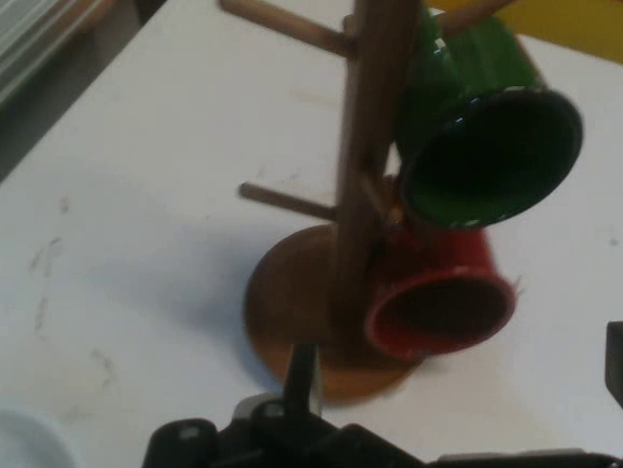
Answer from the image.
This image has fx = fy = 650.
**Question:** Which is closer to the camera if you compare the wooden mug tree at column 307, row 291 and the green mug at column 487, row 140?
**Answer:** the green mug

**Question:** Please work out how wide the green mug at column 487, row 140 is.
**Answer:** around 9.2 centimeters

